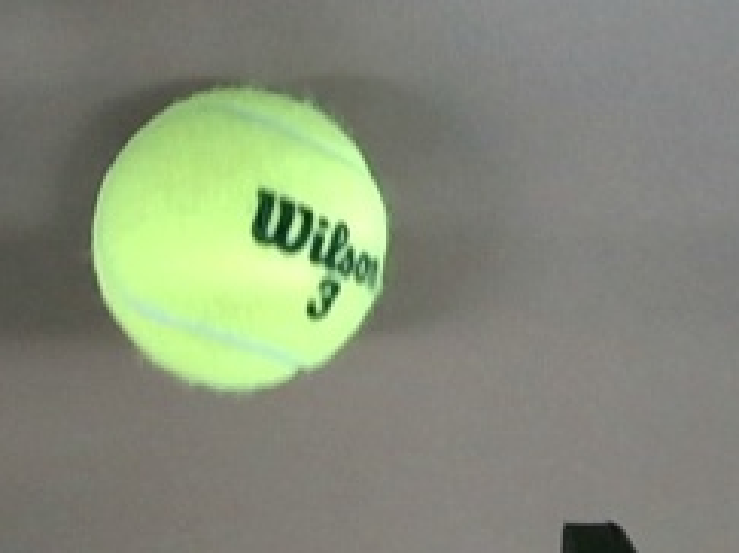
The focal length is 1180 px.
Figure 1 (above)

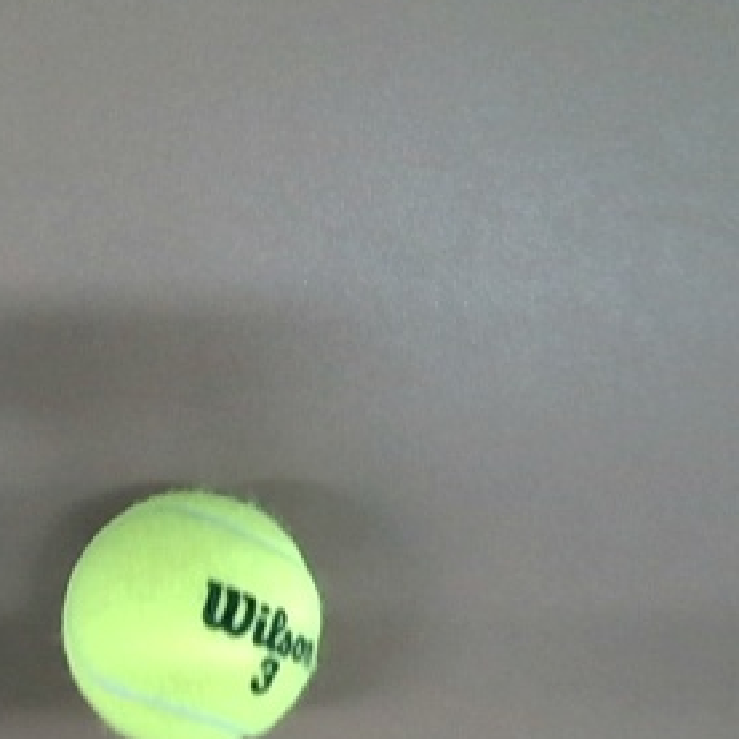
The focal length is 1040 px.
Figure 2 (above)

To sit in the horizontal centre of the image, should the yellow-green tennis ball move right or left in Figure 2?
Right.

